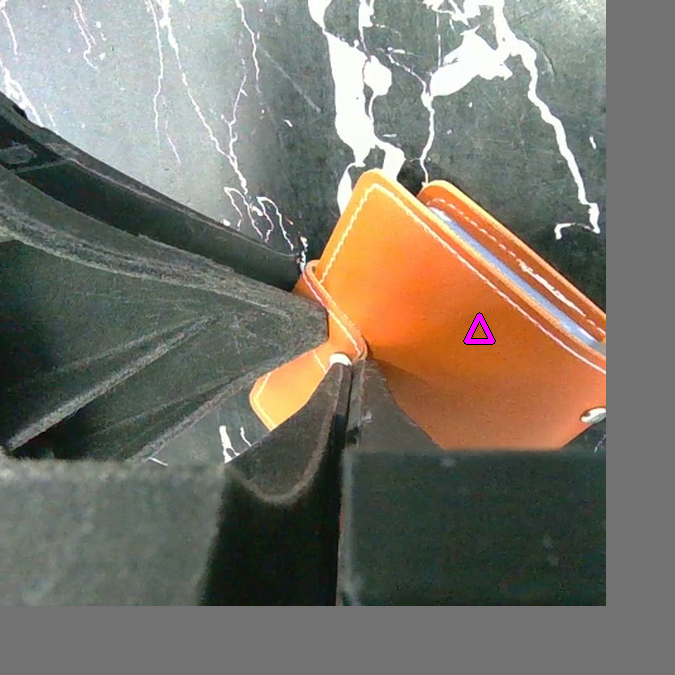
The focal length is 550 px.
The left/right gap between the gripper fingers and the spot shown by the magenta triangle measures 3 cm right.
